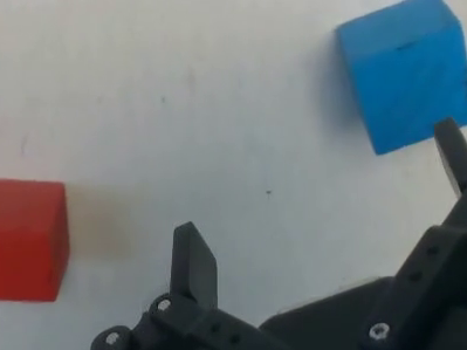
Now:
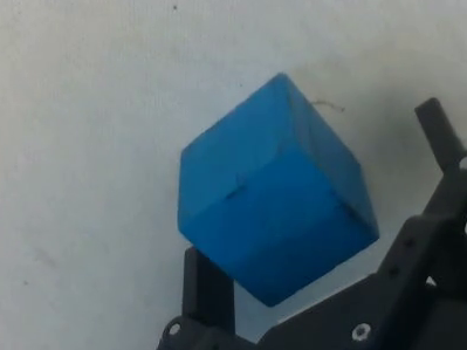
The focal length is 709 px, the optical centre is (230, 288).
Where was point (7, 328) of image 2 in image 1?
[124, 137]
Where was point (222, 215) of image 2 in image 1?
[387, 62]
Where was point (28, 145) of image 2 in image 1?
out of view
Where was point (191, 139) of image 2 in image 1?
[348, 19]
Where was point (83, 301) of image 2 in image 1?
[198, 132]
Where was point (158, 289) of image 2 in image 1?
[260, 142]
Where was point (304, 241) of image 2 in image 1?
[431, 104]
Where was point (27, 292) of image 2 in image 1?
[159, 108]
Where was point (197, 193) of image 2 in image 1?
[365, 45]
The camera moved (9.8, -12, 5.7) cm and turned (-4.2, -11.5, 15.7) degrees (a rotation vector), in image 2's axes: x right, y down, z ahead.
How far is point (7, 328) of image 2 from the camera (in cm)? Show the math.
Same point in image 1: (124, 137)
Lens distortion: small
With the camera's turn undone = (124, 137) rotated by (4.2, 11.5, -15.7) degrees = (221, 100)
Shift in y = 100 − 328 = -228 px
Pixels from centre = 100 − 288 = -188 px
Depth = (focal length × move down − pixels from centre × move ahead) ÷ shift = (709 × (-12) − (-188) × 5.7) ÷ (-228) = (-8508 − (-1071.6)) ÷ (-228) = -7436.4 ÷ (-228) = 32.6 cm
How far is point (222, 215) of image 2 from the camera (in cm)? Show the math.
Same point in image 1: (387, 62)
Lens distortion: small
With the camera's turn undone = (387, 62) rotated by (4.2, 11.5, -15.7) degrees = (468, -70)
Shift in y = -70 − 215 = -285 px
Pixels from centre = -70 − 288 = -358 px
Depth = (focal length × move down − pixels from centre × move ahead) ÷ shift = (709 × (-12) − (-358) × 5.7) ÷ (-285) = (-8508 − (-2040.6)) ÷ (-285) = -6467.4 ÷ (-285) = 22.7 cm
